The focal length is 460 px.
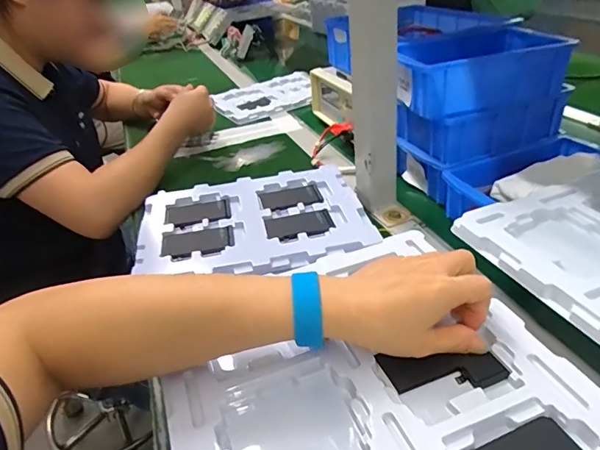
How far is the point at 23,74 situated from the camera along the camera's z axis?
71.2cm

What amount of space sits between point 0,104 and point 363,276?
0.56 meters

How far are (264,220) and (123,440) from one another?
0.85 meters

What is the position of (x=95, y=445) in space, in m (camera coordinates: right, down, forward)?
(-0.492, 0.531, 1.107)

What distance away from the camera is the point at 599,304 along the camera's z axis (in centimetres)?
33.6

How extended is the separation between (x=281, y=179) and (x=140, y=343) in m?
0.39

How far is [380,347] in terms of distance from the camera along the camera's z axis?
13.20 inches

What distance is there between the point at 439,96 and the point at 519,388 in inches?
13.10

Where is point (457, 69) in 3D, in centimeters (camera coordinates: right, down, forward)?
(17.7, -17.4, 51.5)

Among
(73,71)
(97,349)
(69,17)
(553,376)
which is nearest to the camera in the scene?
(97,349)

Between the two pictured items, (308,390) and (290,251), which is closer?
(308,390)

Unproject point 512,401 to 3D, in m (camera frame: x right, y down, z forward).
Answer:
(0.143, 0.119, 0.310)

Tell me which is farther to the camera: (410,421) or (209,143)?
(209,143)

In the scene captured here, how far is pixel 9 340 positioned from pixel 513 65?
0.55m

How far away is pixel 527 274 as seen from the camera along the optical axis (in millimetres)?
375

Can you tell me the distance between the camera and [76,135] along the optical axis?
31.33 inches

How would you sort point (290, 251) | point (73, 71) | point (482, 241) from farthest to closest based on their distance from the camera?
point (73, 71) > point (290, 251) > point (482, 241)

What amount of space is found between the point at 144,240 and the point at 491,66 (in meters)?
0.45

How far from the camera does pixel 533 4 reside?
4.868ft

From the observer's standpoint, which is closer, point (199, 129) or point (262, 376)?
point (262, 376)

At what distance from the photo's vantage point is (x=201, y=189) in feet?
2.12

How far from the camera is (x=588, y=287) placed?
351mm

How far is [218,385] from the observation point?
13.35 inches
